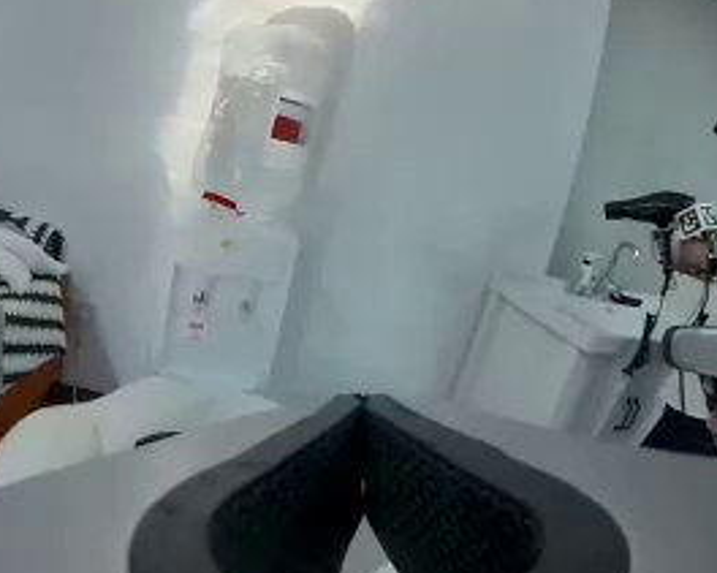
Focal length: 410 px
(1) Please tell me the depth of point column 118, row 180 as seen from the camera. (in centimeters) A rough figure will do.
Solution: 107
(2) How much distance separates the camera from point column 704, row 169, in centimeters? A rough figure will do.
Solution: 168
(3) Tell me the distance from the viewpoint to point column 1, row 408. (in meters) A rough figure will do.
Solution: 0.74
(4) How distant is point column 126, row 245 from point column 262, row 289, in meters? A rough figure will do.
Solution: 0.52
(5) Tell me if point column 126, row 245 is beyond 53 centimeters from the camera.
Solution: Yes
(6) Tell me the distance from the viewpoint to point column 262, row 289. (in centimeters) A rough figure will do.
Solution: 96
